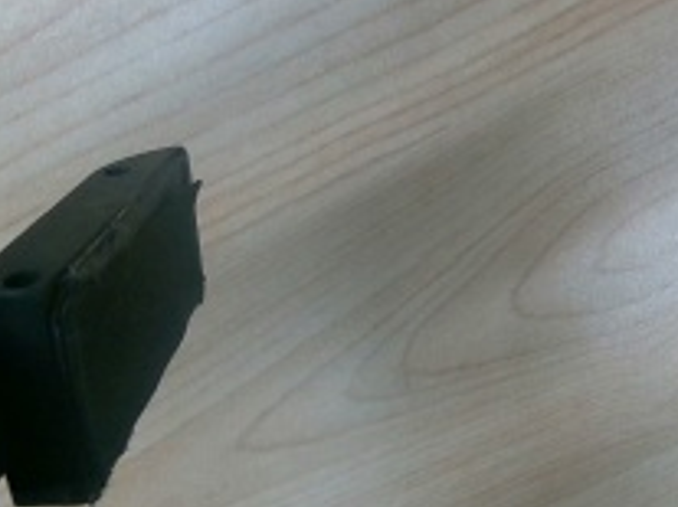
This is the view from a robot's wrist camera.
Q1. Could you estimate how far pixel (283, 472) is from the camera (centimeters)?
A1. 18.2

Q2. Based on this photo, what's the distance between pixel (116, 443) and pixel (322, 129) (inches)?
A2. 3.9

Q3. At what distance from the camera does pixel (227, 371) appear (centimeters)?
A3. 18.1

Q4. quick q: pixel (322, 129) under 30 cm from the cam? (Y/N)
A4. Y

